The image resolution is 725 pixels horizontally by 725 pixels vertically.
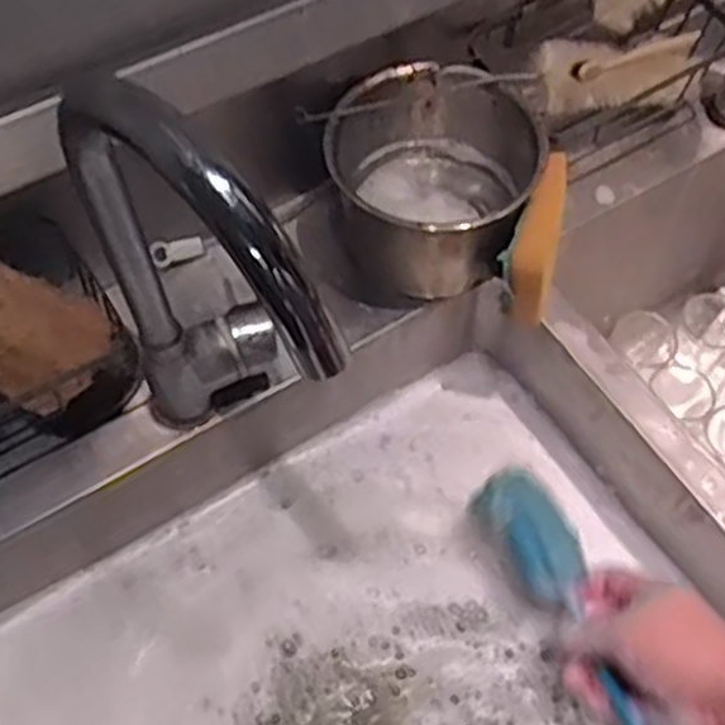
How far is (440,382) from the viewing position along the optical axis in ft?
2.570

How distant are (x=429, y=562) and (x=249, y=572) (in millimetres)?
138

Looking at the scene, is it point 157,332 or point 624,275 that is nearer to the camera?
point 157,332

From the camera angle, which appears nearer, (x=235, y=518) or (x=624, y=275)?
(x=235, y=518)

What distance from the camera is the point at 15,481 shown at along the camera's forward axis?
2.071 feet

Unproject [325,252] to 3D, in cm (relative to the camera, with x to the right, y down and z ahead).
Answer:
(-2.9, -8.8, 71.7)

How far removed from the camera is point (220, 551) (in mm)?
697

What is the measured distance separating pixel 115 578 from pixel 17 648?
0.267 ft

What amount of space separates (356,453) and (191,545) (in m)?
0.150

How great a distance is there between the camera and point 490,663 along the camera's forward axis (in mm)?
653

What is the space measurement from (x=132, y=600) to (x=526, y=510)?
0.303 meters

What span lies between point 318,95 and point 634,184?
27.4 centimetres

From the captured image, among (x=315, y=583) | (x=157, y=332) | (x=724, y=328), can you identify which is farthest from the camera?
(x=724, y=328)

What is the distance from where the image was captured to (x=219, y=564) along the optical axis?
690 mm

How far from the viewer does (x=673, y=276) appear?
98.1 centimetres

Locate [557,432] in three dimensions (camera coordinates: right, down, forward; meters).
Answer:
(0.164, 0.059, 0.747)

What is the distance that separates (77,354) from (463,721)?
366 millimetres

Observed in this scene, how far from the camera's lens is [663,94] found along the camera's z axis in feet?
2.450

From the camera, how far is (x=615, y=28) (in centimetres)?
72.6

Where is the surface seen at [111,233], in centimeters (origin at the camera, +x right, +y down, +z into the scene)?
(-12.9, -6.7, 46.7)

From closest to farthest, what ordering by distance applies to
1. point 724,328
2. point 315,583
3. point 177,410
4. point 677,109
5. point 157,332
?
point 157,332 < point 177,410 < point 315,583 < point 677,109 < point 724,328

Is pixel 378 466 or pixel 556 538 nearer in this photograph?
pixel 556 538

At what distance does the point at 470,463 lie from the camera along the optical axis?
28.91 inches
